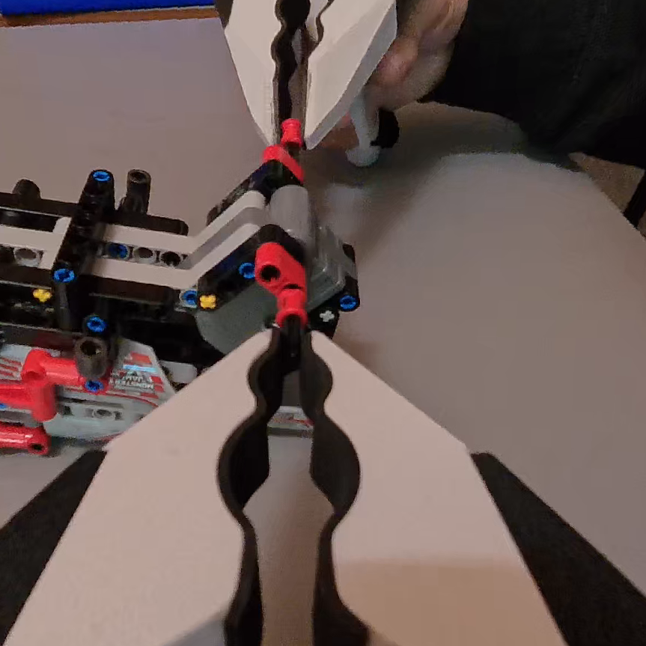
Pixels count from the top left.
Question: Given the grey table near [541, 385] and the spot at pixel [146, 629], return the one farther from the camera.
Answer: The grey table near [541, 385].

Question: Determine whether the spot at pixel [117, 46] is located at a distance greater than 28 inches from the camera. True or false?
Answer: False.

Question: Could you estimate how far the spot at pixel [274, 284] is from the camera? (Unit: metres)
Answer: Around 0.150 metres.

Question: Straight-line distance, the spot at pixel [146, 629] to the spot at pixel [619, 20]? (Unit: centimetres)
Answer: Around 35.1 centimetres.

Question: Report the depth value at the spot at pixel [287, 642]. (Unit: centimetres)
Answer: Around 16.5 centimetres.

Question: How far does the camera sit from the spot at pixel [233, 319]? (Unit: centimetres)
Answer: Around 16.6 centimetres.

